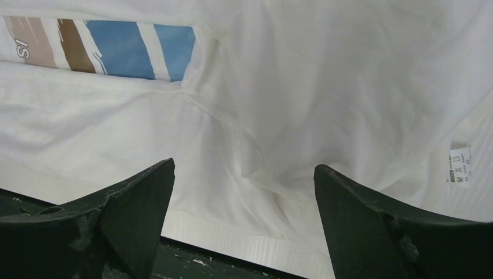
Must the end effector translate rightward to align with the care label at pixel (x=459, y=164)? Write 1 for yes and 0 for no. Answer: 1
Along the gripper's forward direction, how far do the fingertips have left to the care label at pixel (x=459, y=164)? Use a full sentence. Answer: Only counting the approach direction, the care label at pixel (x=459, y=164) is forward of the fingertip plane by 9 millimetres.
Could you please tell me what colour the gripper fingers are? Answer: The gripper fingers are black.
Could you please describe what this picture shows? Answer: A pair of dark gripper fingers is held over a pale garment or cloth that has a striped panel and a small printed tag.
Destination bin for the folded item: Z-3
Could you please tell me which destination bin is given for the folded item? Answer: The destination bin for the folded item is Z-3.
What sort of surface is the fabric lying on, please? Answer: A pale, flat surface
